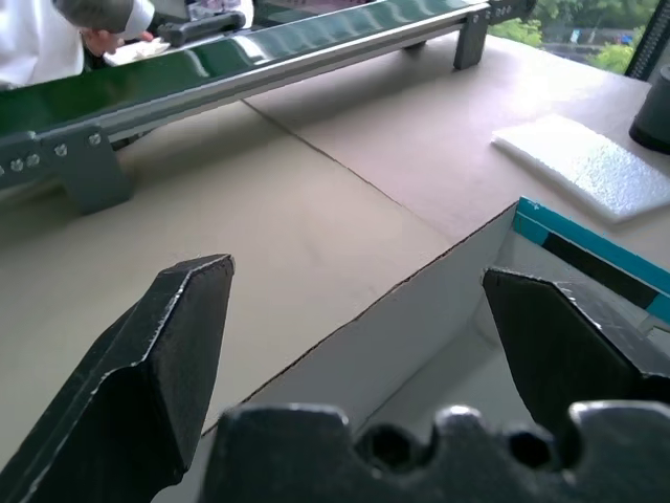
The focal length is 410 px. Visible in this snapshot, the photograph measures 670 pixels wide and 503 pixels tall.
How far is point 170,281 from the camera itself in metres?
0.075

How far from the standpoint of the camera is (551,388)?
0.074m

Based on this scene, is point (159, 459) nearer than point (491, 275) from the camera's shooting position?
Yes

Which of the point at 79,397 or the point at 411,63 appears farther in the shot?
the point at 411,63

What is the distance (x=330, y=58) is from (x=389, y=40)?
75 millimetres

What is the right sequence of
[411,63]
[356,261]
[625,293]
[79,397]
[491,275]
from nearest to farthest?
[79,397]
[491,275]
[625,293]
[356,261]
[411,63]

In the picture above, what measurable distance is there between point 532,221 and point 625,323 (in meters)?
0.127

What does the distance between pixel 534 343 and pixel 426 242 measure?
0.621 feet

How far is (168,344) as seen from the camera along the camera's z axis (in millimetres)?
62

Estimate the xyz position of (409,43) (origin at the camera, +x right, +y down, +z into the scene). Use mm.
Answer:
(81, -208, 413)

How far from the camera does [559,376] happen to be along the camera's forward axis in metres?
0.072

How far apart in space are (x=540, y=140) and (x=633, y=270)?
23.1cm

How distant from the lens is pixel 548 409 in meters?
0.075

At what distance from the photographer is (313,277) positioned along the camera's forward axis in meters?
0.250

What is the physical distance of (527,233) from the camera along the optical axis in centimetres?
18.4

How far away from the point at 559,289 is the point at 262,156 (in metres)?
0.328

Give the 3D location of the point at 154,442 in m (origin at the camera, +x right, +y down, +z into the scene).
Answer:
(-0.027, 0.029, 0.062)

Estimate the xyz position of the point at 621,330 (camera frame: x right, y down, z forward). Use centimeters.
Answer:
(4.6, 1.3, 6.5)

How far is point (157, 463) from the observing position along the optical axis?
6.4 centimetres

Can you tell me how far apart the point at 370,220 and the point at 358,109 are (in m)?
0.184

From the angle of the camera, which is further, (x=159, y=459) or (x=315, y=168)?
(x=315, y=168)

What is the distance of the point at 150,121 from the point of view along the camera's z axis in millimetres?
295

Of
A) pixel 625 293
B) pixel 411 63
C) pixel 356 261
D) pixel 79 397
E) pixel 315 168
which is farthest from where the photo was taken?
pixel 411 63
